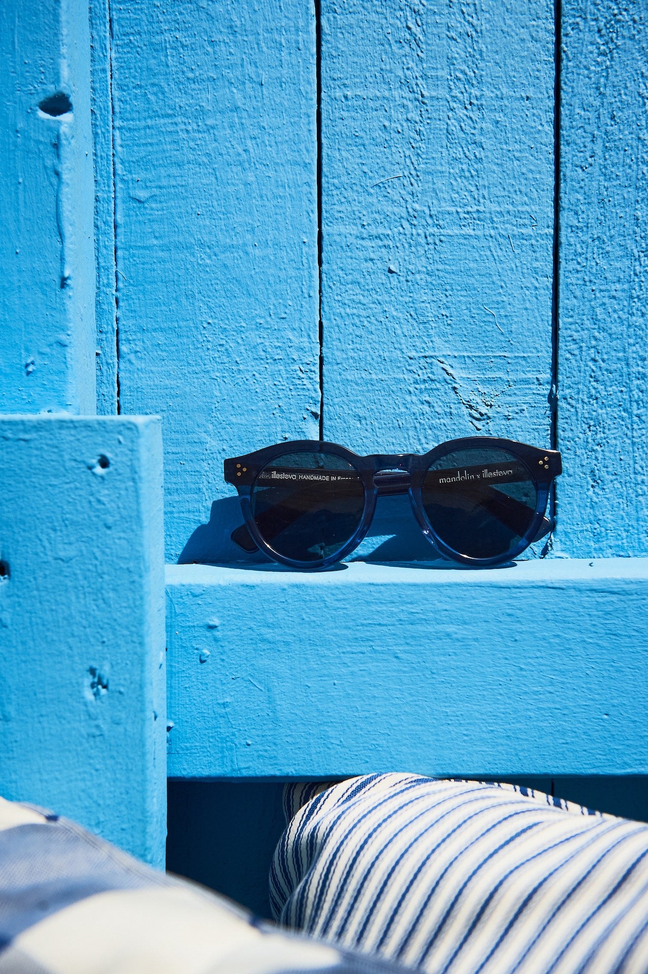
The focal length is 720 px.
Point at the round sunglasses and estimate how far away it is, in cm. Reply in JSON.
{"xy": [349, 486], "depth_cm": 30.6}
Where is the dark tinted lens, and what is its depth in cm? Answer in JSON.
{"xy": [307, 504], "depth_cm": 30.7}
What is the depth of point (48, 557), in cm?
25.3
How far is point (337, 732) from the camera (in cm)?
28.2
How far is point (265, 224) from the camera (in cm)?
31.5
